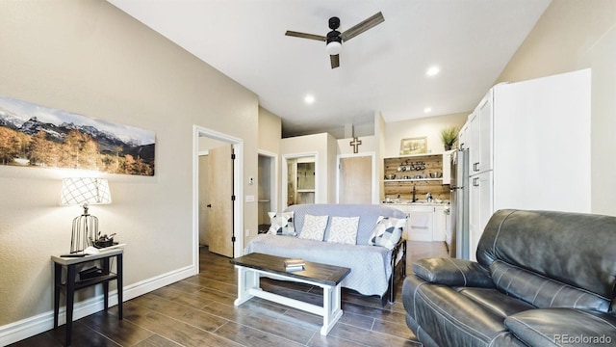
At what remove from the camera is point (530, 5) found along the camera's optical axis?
91.0 inches

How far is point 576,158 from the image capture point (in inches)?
69.8

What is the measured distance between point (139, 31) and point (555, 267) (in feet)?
13.6

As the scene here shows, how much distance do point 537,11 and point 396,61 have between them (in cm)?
145

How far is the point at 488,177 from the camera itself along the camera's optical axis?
215cm

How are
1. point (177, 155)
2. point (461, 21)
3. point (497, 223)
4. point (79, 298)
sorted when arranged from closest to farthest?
point (497, 223)
point (79, 298)
point (461, 21)
point (177, 155)

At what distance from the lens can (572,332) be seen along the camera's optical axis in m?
0.88

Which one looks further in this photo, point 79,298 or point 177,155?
point 177,155

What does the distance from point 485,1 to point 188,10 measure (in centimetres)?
296

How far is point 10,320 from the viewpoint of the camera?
177 centimetres

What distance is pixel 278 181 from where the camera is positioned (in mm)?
5754

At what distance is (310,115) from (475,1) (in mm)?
3912

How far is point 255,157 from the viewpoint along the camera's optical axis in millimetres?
4445

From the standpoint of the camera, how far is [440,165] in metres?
5.89

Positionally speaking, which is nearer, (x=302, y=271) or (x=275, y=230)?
(x=302, y=271)

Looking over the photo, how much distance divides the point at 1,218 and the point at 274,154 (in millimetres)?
4228

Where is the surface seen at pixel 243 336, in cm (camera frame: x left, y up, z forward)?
(51, -130, 186)

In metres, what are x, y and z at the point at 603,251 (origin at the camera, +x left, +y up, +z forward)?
(-1.49, -0.39, 1.18)

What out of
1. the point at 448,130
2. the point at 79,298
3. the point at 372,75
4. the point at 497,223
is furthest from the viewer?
the point at 448,130

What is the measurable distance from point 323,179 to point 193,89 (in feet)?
10.9

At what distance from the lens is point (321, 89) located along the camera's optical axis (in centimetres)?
432

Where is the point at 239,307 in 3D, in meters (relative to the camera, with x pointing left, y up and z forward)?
(0.68, -1.33, 2.31)
